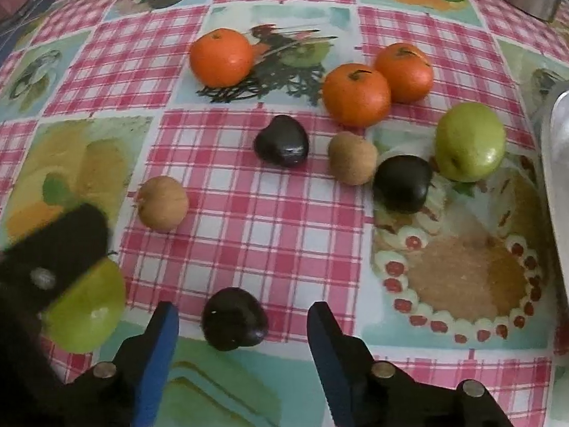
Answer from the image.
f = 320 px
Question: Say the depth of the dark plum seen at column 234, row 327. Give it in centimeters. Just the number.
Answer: 12

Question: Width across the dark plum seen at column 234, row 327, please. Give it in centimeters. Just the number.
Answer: 3

